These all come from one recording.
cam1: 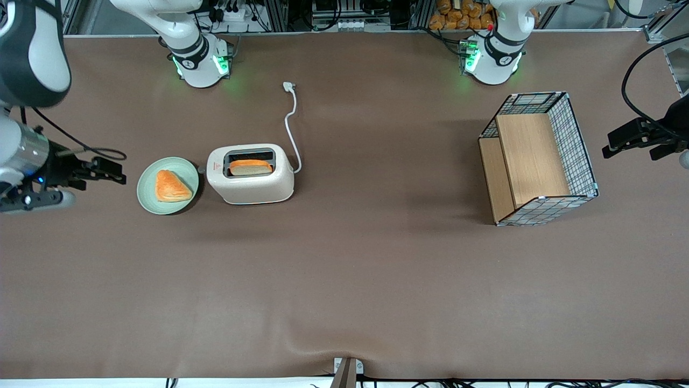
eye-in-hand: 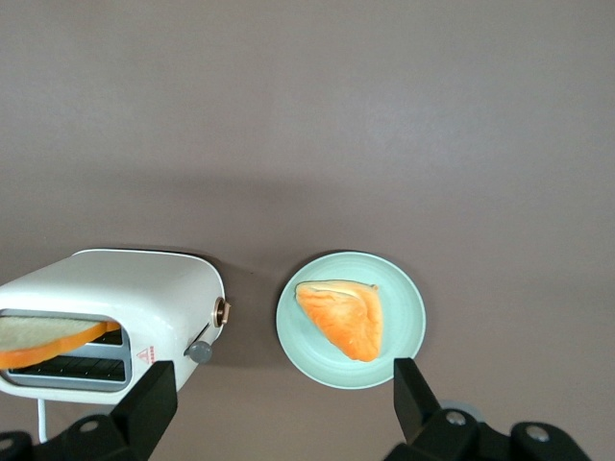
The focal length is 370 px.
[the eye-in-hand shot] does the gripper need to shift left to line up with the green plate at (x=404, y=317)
No

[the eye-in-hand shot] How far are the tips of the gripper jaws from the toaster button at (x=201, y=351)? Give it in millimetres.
263 mm

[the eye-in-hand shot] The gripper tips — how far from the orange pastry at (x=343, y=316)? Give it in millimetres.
325 mm

